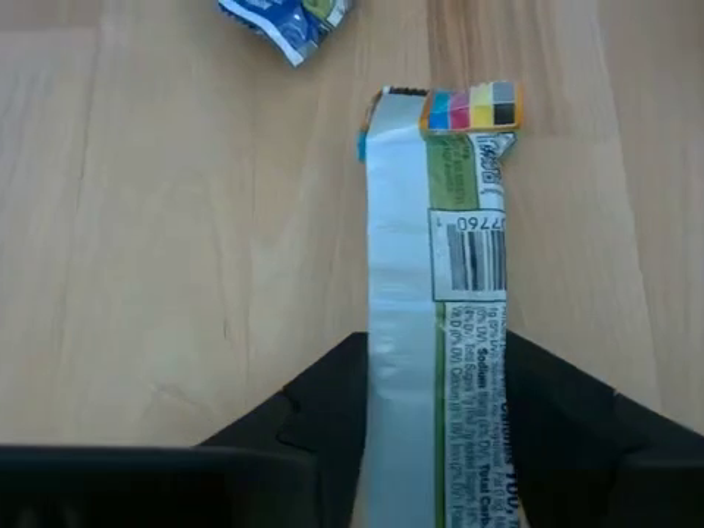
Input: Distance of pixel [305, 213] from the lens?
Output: 116 mm
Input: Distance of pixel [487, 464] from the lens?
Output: 81 mm
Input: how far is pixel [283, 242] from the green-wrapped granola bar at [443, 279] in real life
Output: 44 mm
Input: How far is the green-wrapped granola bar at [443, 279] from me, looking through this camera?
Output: 87 mm
